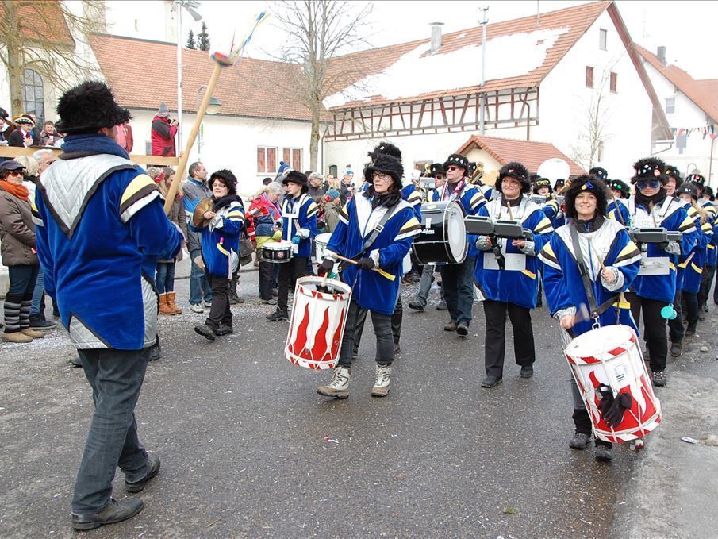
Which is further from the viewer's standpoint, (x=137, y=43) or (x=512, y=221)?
(x=137, y=43)

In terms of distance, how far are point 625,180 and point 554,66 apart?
8.73 meters

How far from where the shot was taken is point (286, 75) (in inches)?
1329

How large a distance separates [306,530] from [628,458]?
7.73ft

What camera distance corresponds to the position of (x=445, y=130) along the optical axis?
3415 cm

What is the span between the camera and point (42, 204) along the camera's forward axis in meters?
3.52

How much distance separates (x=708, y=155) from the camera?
51.1m

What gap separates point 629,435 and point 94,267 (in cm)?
323

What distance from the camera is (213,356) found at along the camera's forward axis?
23.2 feet

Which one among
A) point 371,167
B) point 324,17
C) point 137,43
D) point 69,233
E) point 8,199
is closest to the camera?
point 69,233

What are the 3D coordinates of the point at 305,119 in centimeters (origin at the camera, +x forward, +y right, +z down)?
(3774, -304, -859)

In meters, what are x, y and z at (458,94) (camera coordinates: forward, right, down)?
(33.23, 5.07, -8.85)

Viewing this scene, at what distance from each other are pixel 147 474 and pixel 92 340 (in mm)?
1084

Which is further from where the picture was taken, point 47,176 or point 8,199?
point 8,199

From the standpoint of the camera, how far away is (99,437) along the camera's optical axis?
3.53 metres

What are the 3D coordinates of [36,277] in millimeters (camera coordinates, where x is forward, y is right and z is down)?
(7814, -3790, 93)

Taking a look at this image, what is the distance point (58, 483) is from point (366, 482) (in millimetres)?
1938

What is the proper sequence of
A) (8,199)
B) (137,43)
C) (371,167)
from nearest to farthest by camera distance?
(371,167) < (8,199) < (137,43)

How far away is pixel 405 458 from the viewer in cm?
447

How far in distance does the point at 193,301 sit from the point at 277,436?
5.33m

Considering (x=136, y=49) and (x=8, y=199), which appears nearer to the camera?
(x=8, y=199)

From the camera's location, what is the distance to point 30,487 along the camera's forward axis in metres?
4.15

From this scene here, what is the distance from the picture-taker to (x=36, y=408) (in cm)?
551
